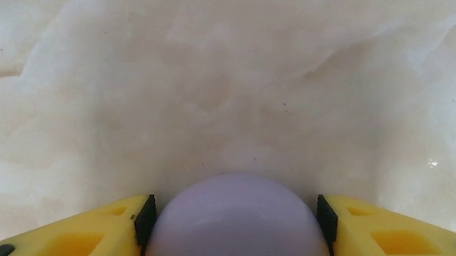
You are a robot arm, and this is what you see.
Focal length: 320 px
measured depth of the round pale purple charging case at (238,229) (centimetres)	7.5
